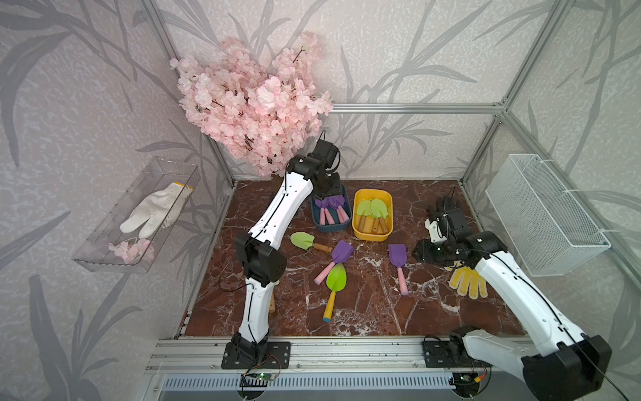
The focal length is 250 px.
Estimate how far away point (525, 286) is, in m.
0.459
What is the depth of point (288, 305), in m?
0.849
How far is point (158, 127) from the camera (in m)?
0.783
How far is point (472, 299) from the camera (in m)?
0.860
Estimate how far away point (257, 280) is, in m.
0.577
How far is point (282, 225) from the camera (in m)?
0.547
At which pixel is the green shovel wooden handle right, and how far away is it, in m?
(382, 206), 1.112 m
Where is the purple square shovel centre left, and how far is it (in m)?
(324, 205), 1.114 m
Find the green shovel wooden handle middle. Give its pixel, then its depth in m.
(374, 204), 1.118 m
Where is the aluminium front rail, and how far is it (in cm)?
(165, 356), 76.4 cm
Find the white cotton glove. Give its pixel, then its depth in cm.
(161, 207), 71.1 cm
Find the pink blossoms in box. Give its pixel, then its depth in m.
(144, 251), 0.569 m
